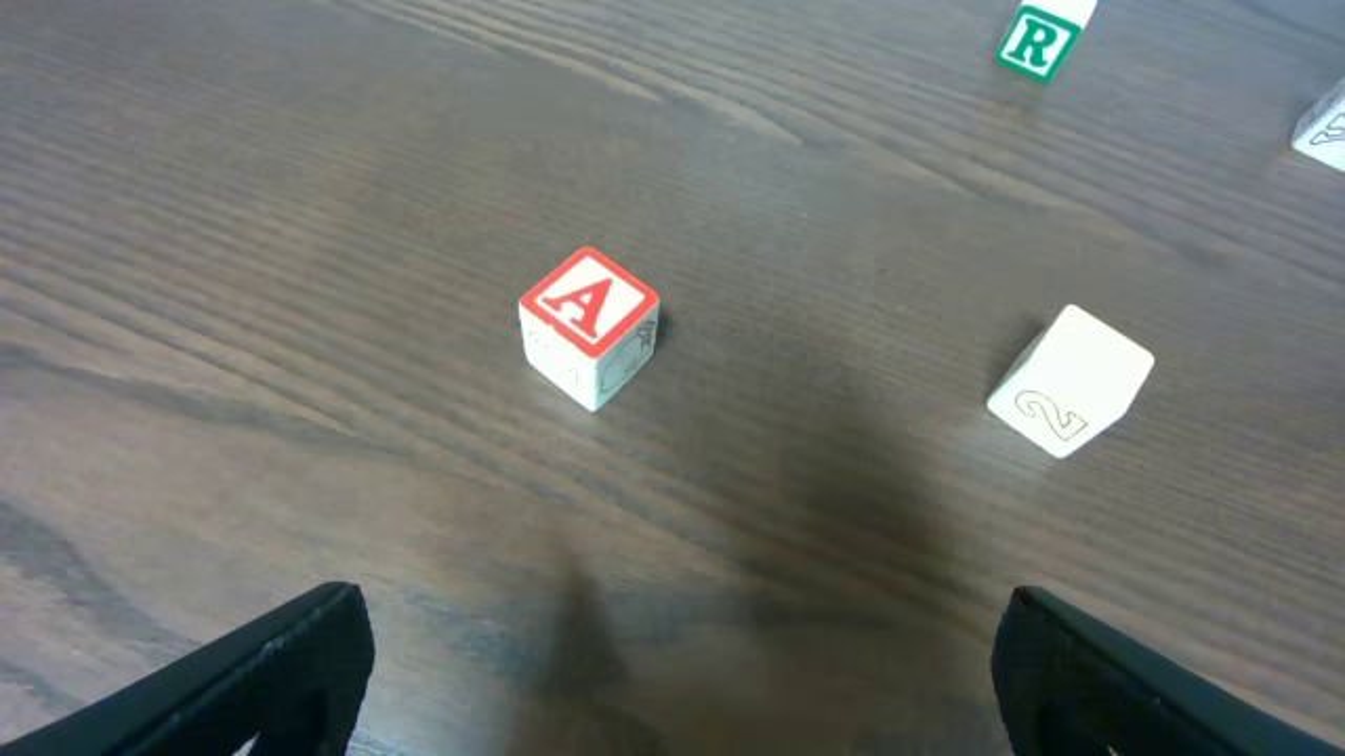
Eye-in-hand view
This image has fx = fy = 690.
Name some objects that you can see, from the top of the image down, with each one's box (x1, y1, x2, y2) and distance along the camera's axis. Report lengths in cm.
- white letter block: [519, 248, 660, 412]; 19.2 cm
- white letter block: [988, 304, 1154, 458]; 20.1 cm

